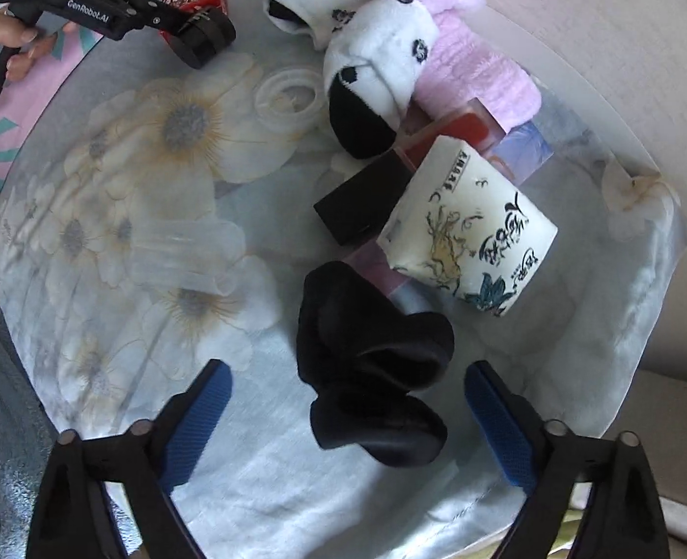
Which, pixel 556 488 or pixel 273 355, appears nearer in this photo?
pixel 556 488

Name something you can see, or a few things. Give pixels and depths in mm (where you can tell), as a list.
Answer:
- black box (360, 200): 117 mm
- floral cloth (99, 239): 133 mm
- white printed tissue roll (469, 229)

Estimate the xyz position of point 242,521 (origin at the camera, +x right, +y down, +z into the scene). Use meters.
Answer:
(-0.056, 0.135, 0.121)

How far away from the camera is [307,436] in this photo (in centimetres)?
11.9

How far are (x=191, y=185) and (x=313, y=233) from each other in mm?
69

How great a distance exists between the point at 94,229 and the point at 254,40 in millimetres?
150

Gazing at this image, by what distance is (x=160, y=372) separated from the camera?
0.126 metres

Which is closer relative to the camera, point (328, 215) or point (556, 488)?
point (556, 488)

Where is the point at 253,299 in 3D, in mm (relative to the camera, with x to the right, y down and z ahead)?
(-39, 9, 127)

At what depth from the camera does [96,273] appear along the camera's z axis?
0.132 metres

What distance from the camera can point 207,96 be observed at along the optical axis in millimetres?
136

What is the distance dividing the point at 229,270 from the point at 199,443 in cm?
7.7

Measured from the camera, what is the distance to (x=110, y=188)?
13.6cm

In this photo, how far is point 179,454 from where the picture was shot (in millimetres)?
63

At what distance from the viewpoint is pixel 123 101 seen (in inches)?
5.49

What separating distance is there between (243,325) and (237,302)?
0.010 meters

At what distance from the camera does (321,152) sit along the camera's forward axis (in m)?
0.129
